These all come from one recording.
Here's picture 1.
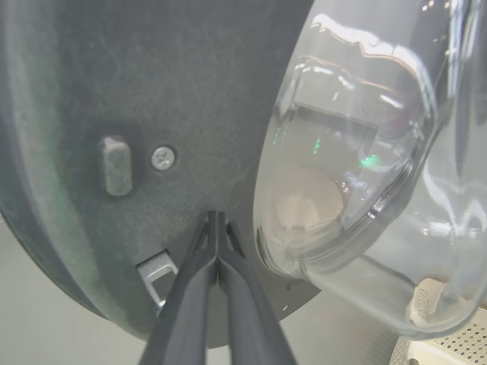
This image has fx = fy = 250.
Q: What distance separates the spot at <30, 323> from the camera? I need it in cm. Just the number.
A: 42.8
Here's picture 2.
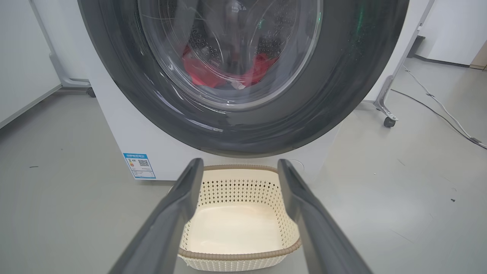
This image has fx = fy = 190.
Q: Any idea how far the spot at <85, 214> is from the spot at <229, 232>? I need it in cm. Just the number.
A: 42.1
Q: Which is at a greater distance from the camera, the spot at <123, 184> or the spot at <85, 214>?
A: spot at <123, 184>
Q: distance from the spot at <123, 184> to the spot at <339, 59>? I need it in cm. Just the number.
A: 70.0
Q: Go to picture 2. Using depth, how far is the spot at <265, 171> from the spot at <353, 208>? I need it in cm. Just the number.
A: 34.2
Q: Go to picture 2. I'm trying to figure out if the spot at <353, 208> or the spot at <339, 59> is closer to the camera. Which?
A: spot at <339, 59>
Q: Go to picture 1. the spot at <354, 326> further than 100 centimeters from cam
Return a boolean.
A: False
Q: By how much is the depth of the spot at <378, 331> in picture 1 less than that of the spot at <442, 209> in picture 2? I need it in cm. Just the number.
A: 12.9
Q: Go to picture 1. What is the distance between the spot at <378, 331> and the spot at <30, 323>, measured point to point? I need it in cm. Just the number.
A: 69.1
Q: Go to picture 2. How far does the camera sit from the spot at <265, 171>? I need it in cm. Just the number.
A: 51.1
